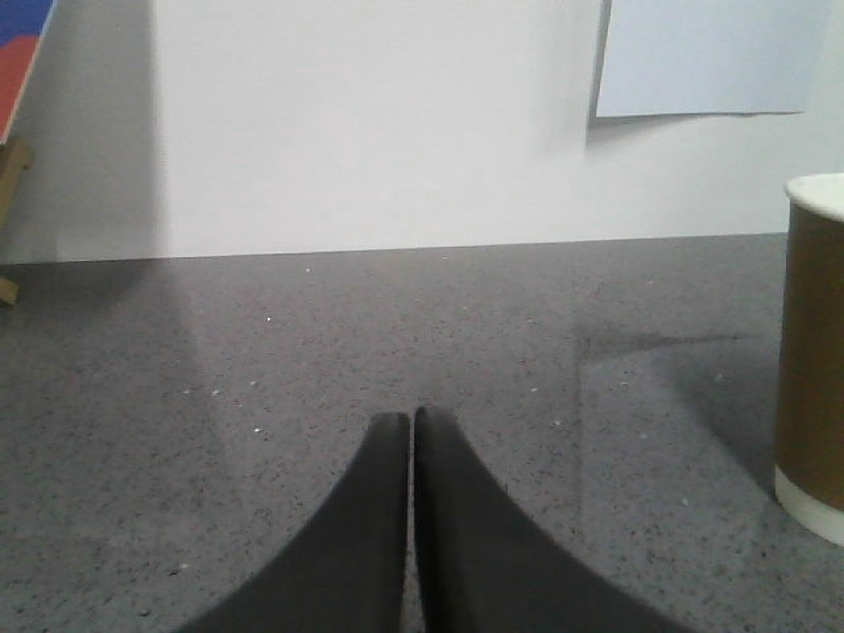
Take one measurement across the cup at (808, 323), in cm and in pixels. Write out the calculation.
Physical span ≈ 14.1 cm
Opposite edges: (808, 176), (808, 528)
Span in pixels = 528 - 176 = 352 px
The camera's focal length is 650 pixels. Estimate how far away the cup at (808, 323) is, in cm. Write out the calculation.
Distance from the camera = focal length * physical span / span in pixels = 650 * 14.1 / 352 = 26.0 cm
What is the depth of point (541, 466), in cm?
30.9
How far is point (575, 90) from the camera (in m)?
0.58
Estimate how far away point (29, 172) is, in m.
0.60
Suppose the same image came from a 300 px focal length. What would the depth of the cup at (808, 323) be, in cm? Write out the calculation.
Distance from the camera = focal length * physical span / span in pixels = 300 * 14.1 / 352 = 12.0 cm
